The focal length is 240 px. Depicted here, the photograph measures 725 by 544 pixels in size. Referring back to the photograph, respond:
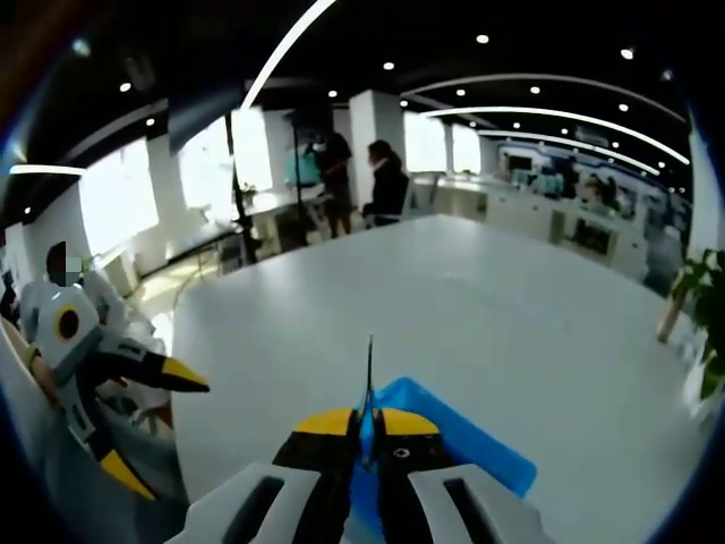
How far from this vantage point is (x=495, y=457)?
0.15 meters

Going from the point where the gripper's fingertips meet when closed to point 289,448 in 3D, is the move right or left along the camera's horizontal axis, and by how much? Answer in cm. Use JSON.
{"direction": "left", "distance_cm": 2.9}

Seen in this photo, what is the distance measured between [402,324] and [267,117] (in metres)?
4.39

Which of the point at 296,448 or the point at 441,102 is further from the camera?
the point at 441,102

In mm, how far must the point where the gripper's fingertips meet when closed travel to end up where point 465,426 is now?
116

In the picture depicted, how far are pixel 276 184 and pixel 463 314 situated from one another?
165.37 inches

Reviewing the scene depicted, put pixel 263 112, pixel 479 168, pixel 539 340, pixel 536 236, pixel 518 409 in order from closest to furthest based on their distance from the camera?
pixel 518 409
pixel 539 340
pixel 536 236
pixel 263 112
pixel 479 168

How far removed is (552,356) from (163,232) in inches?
175.84

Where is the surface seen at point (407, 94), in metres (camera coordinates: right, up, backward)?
(0.696, 3.262, -2.984)

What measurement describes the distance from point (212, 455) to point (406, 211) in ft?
5.37

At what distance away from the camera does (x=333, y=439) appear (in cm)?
7.1

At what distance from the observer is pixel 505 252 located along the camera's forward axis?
2.154ft

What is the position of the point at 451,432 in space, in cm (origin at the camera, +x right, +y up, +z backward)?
(8.2, -13.7, -19.1)

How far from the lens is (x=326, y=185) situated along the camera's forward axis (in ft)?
7.33

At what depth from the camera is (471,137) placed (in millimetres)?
4743

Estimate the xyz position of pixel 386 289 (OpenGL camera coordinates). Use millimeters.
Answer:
(44, 0, -500)

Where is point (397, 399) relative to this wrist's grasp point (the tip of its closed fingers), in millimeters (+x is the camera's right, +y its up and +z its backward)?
(28, -51, -103)

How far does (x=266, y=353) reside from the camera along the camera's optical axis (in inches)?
13.67

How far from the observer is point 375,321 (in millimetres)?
405

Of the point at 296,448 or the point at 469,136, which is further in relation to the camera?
the point at 469,136

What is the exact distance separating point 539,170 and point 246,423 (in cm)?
604.6

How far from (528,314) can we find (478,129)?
639.5 centimetres

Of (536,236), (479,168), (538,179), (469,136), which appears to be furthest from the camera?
(479,168)

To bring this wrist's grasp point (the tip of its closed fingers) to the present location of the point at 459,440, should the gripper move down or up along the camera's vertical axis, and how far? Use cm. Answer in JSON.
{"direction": "down", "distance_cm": 8.2}

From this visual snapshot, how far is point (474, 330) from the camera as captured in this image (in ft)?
1.19

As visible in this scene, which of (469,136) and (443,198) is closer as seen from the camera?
(443,198)

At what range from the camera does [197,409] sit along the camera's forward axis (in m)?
0.24
